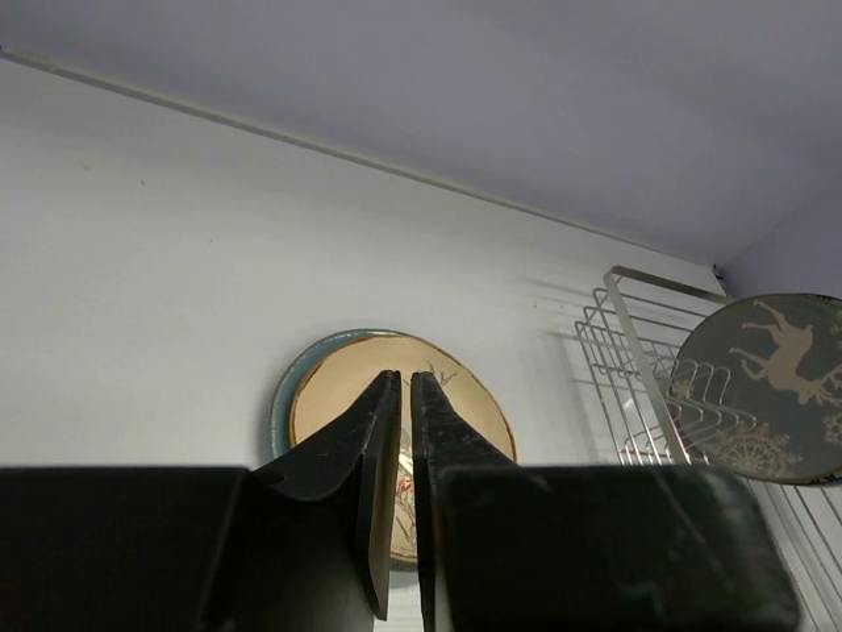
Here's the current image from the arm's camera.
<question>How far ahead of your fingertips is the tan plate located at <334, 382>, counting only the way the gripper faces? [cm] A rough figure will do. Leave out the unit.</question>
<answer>15</answer>
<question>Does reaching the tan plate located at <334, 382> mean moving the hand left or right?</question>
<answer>left</answer>
